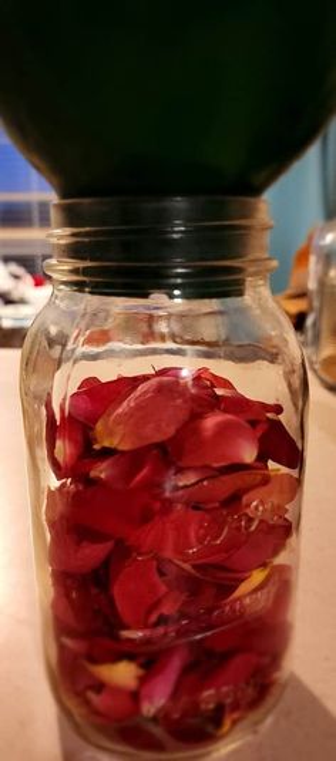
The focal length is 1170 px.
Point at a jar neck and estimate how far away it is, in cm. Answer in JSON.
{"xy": [160, 245], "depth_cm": 35.7}
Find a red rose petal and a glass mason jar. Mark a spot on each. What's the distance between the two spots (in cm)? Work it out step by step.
Red rose petal: pixel (190, 535), depth ≈ 37.6 cm
Glass mason jar: pixel (163, 471), depth ≈ 38.0 cm
Offset across the image ≈ 2.2 cm
Depth offset = 38.0 − 37.6 = 0.4 cm
Straight-line distance = √(offset across the image² + depth offset²) = √(2.2² + 0.4²) = 2.2 cm
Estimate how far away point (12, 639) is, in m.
0.439
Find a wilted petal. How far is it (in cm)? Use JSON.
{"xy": [221, 487], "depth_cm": 38.0}
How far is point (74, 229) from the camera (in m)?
0.367
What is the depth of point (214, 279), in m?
0.371
